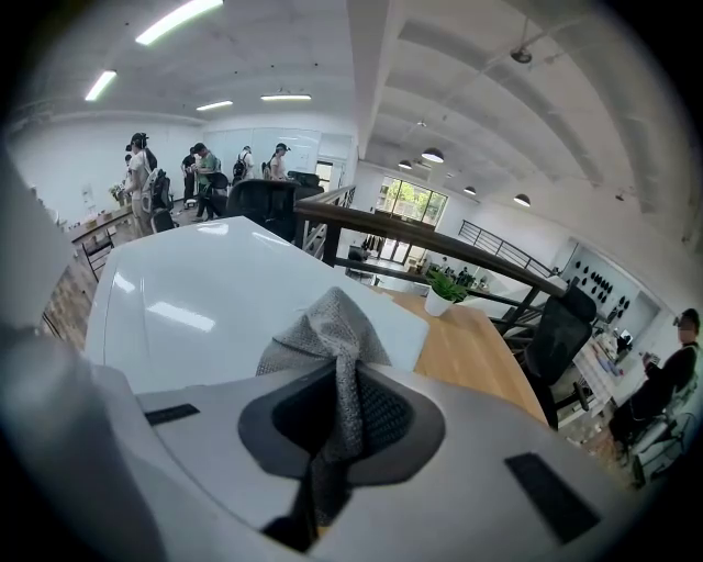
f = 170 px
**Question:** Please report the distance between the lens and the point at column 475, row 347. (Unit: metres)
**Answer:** It's 0.527 m away.

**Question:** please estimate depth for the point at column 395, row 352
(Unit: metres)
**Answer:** Approximately 0.146 m.

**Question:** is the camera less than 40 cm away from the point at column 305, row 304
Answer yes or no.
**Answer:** Yes

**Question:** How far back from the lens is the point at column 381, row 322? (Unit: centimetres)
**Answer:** Depth: 17.6 cm.

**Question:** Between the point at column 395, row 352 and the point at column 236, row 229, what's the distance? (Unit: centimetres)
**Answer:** Just about 35.2 cm.

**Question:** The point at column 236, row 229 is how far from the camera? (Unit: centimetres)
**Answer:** The camera is 29.3 cm from the point at column 236, row 229.

